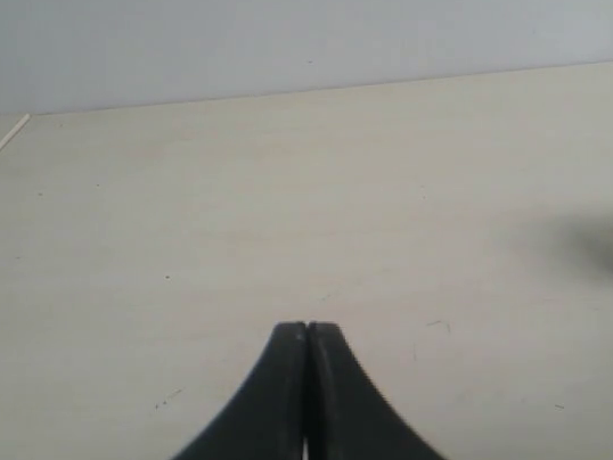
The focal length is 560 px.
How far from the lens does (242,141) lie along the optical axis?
592 mm

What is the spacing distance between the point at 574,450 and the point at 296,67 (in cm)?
50.7

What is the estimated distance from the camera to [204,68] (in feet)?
2.189

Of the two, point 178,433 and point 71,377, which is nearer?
point 178,433

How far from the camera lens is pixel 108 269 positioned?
0.443 m

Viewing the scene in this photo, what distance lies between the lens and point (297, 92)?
26.72 inches

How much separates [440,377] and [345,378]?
0.825 ft

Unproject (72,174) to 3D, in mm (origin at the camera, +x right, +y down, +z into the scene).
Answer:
(-240, -57, 577)

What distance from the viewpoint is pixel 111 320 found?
39.5 centimetres

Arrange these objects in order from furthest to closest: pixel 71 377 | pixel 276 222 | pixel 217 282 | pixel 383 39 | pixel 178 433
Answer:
pixel 383 39 → pixel 276 222 → pixel 217 282 → pixel 71 377 → pixel 178 433

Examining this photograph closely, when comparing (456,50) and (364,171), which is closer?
(364,171)

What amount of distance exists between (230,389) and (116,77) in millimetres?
478

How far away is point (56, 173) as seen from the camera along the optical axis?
22.87 inches

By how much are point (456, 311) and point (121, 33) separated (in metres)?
0.499

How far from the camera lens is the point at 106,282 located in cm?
42.9

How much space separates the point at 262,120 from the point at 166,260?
0.245 metres

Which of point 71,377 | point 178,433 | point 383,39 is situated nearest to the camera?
point 178,433

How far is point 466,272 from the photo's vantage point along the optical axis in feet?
1.283

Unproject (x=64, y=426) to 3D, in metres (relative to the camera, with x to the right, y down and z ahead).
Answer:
(-0.140, 0.113, 0.330)

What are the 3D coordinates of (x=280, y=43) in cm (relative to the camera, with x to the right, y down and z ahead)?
(-3.0, -21.5, 64.4)

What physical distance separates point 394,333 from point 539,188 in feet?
0.651

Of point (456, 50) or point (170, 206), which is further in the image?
point (456, 50)

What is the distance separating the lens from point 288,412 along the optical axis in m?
0.083
